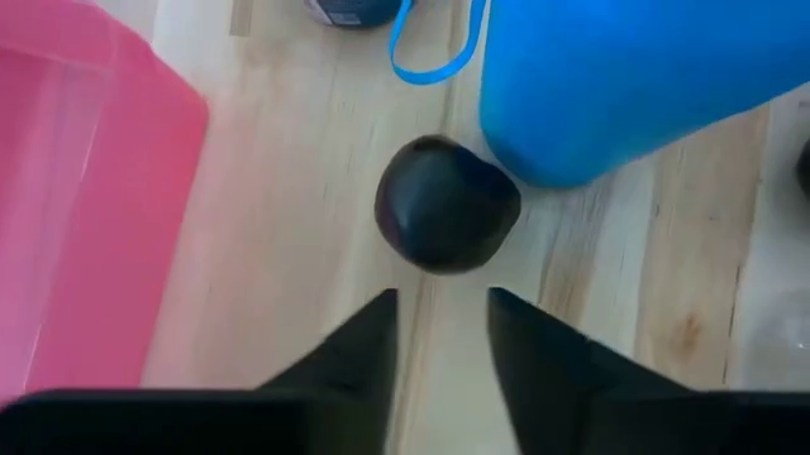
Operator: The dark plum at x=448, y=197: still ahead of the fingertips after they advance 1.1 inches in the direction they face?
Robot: yep
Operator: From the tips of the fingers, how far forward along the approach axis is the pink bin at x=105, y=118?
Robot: 2.3 inches
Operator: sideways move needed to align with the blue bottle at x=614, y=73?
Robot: right 1.2 inches
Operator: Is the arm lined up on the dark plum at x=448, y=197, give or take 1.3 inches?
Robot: yep
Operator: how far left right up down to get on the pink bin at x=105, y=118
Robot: left 4.8 inches, up 1.7 inches
